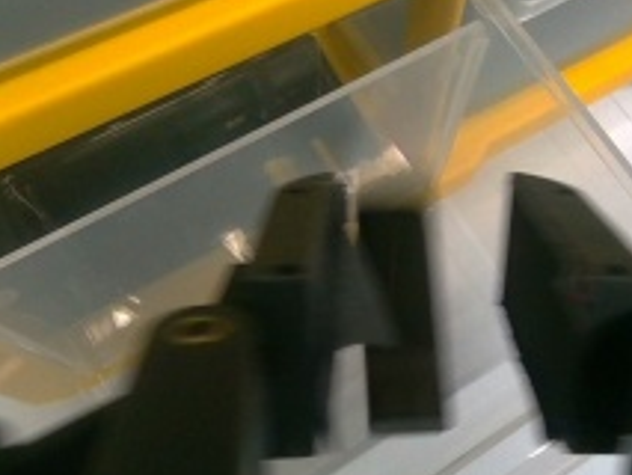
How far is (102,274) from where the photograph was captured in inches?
5.35

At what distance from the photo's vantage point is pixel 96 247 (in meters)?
0.126

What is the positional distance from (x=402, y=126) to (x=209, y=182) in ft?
0.159

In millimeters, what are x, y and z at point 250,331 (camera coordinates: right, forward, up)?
(-8, 81, -12)

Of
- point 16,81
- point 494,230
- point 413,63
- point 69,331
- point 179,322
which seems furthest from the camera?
point 494,230

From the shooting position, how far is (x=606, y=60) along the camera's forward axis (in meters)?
0.216

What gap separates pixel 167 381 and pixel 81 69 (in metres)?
0.056

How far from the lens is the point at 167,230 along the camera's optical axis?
134 mm

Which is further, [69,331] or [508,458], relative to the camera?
[508,458]

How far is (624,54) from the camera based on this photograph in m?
0.217

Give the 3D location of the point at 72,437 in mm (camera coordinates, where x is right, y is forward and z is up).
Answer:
(-27, 73, -22)

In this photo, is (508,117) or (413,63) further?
(508,117)

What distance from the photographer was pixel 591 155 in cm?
22.9

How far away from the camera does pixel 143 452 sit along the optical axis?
61mm

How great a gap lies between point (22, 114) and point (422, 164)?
0.104 metres

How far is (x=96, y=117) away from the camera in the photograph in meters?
0.110

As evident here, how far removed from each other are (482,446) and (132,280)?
0.117 meters

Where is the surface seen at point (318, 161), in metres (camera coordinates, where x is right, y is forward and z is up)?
(0.001, 0.145, 0.017)

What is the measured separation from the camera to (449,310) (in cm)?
21.0

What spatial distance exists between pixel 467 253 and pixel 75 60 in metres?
0.147

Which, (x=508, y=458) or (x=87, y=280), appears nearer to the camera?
(x=87, y=280)

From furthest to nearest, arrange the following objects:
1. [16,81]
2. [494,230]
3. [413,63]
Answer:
[494,230] → [413,63] → [16,81]

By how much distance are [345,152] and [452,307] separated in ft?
0.279
